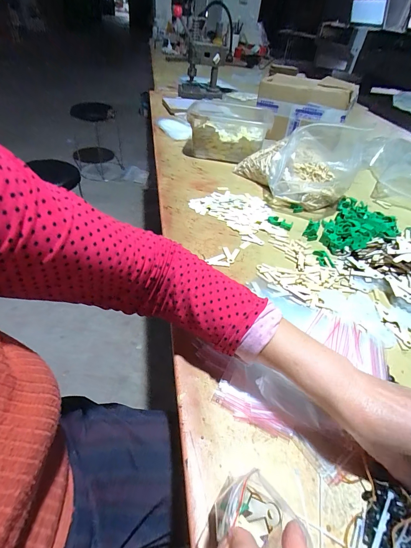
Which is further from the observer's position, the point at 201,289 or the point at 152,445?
the point at 152,445

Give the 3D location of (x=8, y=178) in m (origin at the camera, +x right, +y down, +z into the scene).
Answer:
(-0.140, -0.068, 0.200)

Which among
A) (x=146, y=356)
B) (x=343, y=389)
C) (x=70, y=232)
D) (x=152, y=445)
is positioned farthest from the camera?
(x=146, y=356)

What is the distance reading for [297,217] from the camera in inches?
25.58

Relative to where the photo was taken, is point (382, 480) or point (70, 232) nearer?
point (70, 232)

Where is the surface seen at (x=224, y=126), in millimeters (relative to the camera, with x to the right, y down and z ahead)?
(56, -435, 834)

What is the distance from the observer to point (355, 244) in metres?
0.552

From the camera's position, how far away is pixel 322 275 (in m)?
0.504

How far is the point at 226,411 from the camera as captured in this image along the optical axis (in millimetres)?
323

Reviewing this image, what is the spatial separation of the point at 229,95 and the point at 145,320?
1.147 metres

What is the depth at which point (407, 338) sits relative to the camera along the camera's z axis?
42.3 centimetres

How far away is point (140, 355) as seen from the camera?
1.137 metres

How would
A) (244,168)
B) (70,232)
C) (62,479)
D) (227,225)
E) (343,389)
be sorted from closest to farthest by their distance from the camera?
(70,232)
(343,389)
(62,479)
(227,225)
(244,168)

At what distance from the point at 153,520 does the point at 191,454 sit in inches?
6.23

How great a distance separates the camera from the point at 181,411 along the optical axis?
1.042ft

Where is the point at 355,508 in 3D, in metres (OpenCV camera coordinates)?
(0.143, 0.224, 0.270)

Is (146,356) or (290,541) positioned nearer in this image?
(290,541)

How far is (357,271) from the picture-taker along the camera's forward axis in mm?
513

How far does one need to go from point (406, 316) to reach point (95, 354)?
1.037 metres

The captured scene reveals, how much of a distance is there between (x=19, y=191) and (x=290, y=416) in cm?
34.2

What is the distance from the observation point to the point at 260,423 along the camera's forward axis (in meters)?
0.314

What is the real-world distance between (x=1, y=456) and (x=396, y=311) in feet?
1.725

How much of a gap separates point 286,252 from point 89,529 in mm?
500
